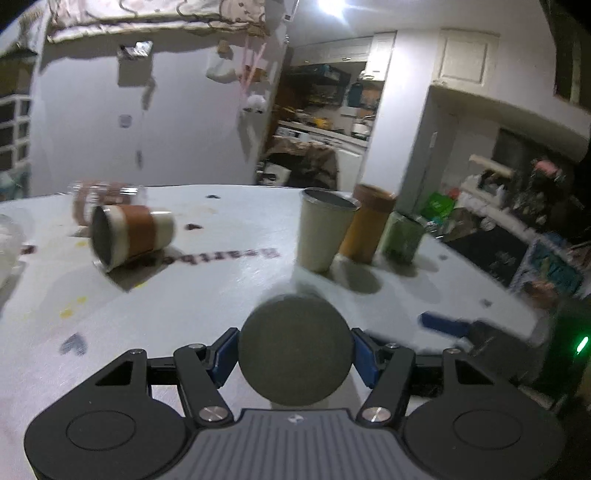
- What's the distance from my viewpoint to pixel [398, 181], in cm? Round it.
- 178 cm
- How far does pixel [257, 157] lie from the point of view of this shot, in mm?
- 1264 mm
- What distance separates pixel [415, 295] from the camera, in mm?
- 398 mm
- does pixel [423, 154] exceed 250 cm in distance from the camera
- no
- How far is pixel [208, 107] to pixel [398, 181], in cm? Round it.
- 134 cm
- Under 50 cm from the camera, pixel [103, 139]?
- no
